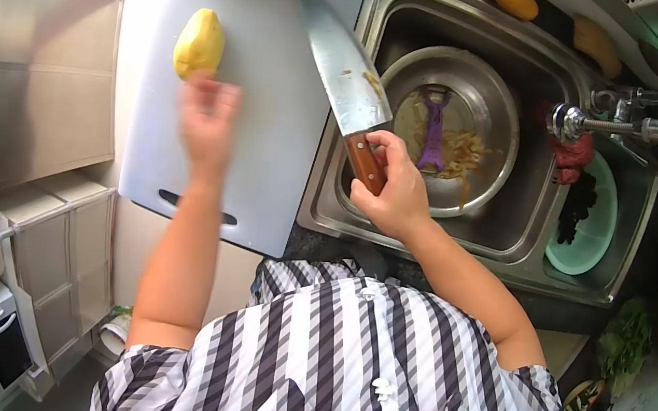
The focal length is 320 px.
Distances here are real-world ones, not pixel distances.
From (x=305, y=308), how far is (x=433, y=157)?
50.6cm

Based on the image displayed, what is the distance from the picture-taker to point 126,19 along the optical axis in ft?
3.63

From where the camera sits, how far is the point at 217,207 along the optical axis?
356 mm

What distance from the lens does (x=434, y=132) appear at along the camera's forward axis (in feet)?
2.09

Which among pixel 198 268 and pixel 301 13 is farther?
pixel 301 13

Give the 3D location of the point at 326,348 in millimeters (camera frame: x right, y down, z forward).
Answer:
(1, 109, 227)

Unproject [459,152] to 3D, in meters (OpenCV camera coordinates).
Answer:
(0.294, -0.112, 0.665)

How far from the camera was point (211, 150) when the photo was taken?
32.8cm

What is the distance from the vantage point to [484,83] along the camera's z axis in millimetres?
568

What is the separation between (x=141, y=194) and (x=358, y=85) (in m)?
0.39

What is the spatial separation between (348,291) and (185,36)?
0.38 m

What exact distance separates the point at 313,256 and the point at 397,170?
21.1 centimetres

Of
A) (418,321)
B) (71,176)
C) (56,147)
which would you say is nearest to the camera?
(418,321)

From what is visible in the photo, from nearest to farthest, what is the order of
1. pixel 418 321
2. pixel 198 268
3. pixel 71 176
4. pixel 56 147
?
pixel 418 321 → pixel 198 268 → pixel 56 147 → pixel 71 176

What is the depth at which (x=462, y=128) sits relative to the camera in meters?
0.66

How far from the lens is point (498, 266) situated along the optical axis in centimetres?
53.1

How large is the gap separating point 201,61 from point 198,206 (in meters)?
0.19

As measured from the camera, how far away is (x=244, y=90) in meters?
0.43

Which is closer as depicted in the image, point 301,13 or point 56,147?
point 301,13

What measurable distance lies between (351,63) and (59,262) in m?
1.40

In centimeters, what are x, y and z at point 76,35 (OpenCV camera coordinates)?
(-106.5, -71.7, 88.9)

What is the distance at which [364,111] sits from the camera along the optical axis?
0.39 m
